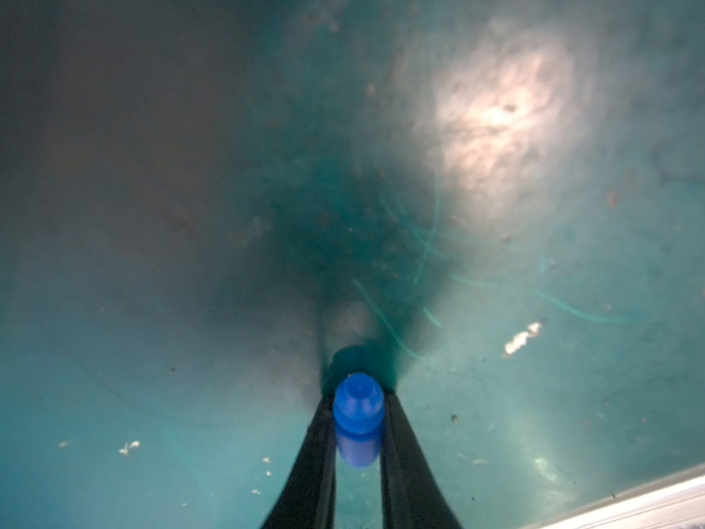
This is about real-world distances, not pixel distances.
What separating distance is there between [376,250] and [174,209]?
4.2cm

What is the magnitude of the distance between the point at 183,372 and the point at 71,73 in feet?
0.236

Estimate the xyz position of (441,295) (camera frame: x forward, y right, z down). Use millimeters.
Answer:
(71, 21, 7)

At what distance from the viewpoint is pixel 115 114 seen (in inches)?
1.91

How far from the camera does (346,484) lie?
132mm

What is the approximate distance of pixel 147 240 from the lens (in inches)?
2.46

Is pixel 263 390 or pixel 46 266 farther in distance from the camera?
pixel 263 390

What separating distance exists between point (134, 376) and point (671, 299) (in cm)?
14.5

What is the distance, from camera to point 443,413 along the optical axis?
0.101 m

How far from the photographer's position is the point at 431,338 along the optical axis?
0.080m

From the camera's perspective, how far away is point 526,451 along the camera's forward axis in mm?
116

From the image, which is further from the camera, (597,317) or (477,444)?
(477,444)

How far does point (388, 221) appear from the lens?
0.197ft

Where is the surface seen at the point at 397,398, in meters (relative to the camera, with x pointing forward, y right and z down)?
(0.092, 0.014, 0.037)

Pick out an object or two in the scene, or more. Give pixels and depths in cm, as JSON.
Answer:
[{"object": "blue stopper", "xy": [358, 415], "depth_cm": 8.0}]

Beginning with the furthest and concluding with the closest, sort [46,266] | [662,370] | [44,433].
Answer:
[44,433] > [662,370] > [46,266]

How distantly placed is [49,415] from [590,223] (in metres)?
0.165

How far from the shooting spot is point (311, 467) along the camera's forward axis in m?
0.074
